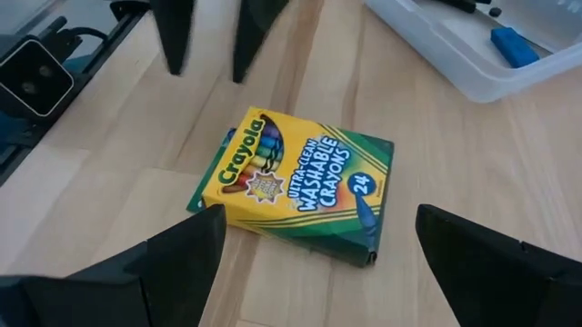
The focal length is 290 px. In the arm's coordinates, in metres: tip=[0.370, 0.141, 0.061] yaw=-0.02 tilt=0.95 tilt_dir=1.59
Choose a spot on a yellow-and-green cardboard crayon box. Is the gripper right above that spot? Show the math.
Yellow-and-green cardboard crayon box: at (296, 177)
Going straight down, the gripper lands at: (316, 265)
Offset right in the image ~ -0.011 m
Offset up in the image ~ 0.043 m
Image right, in the arm's axes = (cos(yaw), sin(yaw)) = (cos(-0.02), sin(-0.02)) = (1.000, -0.020)
Image up, in the arm's axes = (-sin(yaw), cos(yaw)) = (0.020, 1.000)
Move = offset right * image right + offset up * image up = -0.011 * (1.000, -0.020) + 0.043 * (0.020, 1.000) = (-0.010, 0.043) m
Goal = tip + move = (0.370, 0.141) + (-0.010, 0.043) = (0.360, 0.184) m
Distance to move = sqrt((-0.010)**2 + 0.043**2) = 0.044 m
Lined up (within 0.02 m)? 0.044 >= 0.02, so no
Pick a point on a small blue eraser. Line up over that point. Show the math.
Small blue eraser: at (516, 50)
Going straight down, the gripper lands at: (316, 265)
Offset right in the image ~ 0.177 m
Offset up in the image ~ 0.175 m
Image right, in the arm's axes = (cos(yaw), sin(yaw)) = (cos(-0.02), sin(-0.02)) = (1.000, -0.020)
Image up, in the arm's axes = (-sin(yaw), cos(yaw)) = (0.020, 1.000)
Move = offset right * image right + offset up * image up = 0.177 * (1.000, -0.020) + 0.175 * (0.020, 1.000) = (0.180, 0.171) m
Goal = tip + move = (0.370, 0.141) + (0.180, 0.171) = (0.550, 0.312) m
Distance to move = sqrt(0.180**2 + 0.171**2) = 0.248 m
Lined up before moving (within 0.02 m)? 0.248 >= 0.02, so no
